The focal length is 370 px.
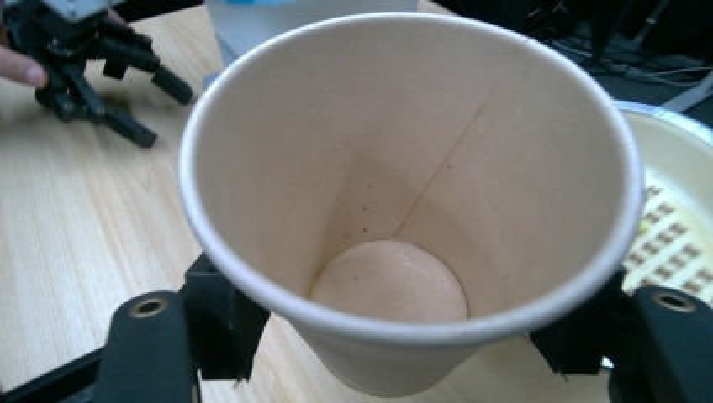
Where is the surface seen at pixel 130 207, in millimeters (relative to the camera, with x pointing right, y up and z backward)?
(-190, -5, -307)

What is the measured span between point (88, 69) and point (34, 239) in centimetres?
24.2

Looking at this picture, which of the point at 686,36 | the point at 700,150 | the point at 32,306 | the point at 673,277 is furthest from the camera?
the point at 686,36

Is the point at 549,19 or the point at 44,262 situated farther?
the point at 549,19

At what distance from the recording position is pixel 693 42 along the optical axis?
167.4cm

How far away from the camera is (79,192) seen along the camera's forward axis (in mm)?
315

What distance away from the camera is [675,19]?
5.508 ft

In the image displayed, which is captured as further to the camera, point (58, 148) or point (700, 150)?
point (58, 148)

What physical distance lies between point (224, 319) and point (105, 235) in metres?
0.281

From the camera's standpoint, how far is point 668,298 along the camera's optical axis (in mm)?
62

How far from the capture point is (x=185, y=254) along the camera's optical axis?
11.01 inches

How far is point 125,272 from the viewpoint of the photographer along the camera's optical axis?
0.883 feet

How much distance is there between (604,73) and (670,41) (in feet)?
1.228

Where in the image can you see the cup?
[404, 202]

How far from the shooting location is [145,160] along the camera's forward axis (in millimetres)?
341

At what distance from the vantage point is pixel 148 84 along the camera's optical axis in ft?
1.357

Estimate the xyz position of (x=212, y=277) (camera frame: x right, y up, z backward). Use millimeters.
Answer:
(-26, -14, -66)

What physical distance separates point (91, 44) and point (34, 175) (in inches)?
5.06
